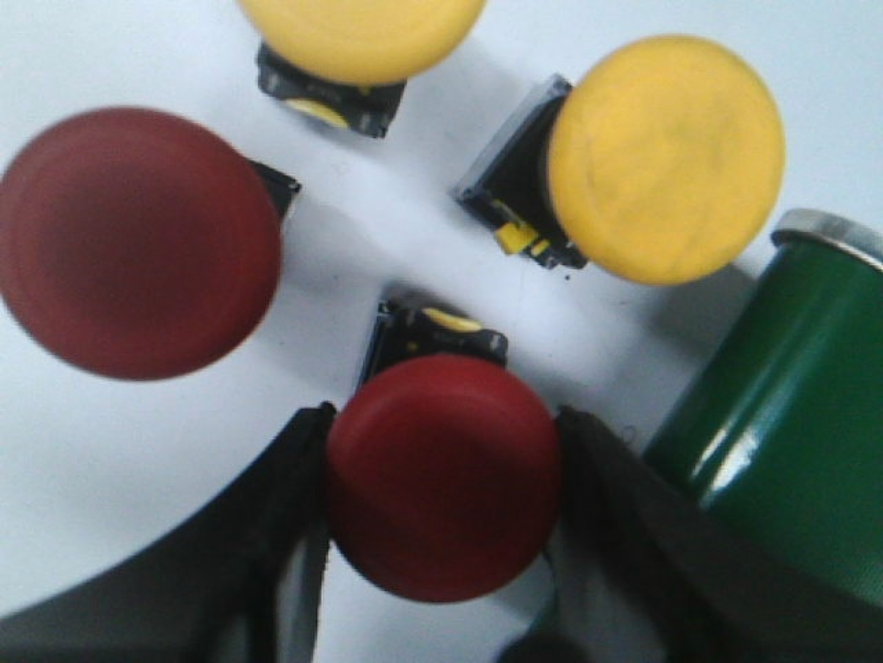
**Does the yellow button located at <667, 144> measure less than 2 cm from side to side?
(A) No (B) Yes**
A

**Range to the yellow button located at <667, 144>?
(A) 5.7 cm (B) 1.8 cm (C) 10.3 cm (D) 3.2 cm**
C

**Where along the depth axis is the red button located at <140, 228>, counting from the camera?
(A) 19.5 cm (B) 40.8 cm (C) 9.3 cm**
C

